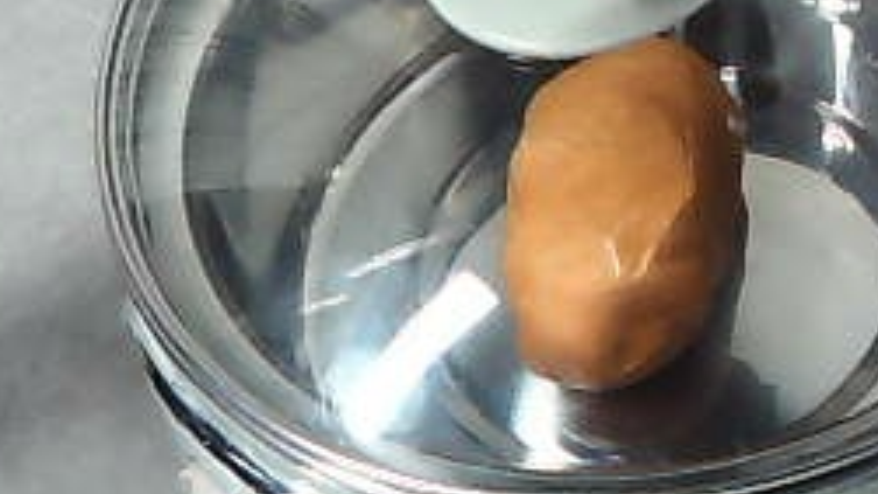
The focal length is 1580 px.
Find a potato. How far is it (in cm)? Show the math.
Location: (620, 232)
Edges: (508, 213), (743, 213)
Apparent size = 743 − 508 = 235 px
Real size ≈ 5.6 cm
Distance from the camera = focal length × real size / apparent size = 1580 × 5.6 / 235 = 37.7 cm
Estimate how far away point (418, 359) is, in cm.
43.3
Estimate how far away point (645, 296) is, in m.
0.363
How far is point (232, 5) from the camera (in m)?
0.406
